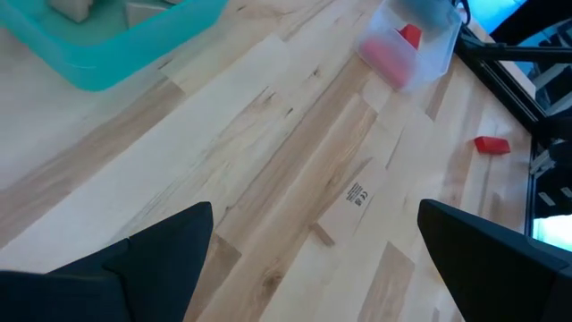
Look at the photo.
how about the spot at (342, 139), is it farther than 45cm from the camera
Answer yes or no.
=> No
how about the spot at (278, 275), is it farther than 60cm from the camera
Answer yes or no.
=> No
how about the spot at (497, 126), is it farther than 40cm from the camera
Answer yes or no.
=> Yes
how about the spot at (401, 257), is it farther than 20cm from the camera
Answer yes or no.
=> Yes
